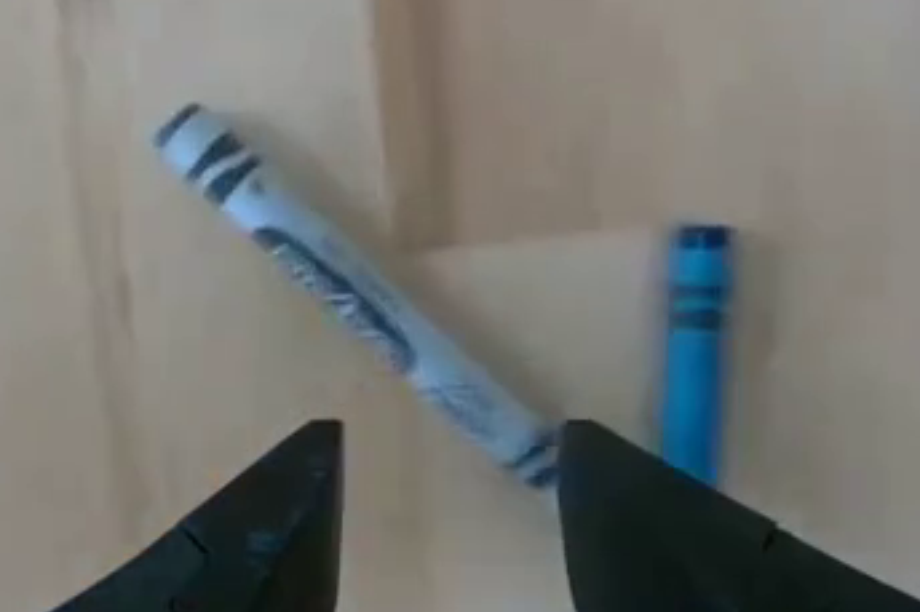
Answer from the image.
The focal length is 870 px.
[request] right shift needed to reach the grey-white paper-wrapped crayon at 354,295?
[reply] No
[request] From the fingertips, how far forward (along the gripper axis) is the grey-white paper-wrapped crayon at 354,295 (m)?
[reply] The grey-white paper-wrapped crayon at 354,295: 0.022 metres.
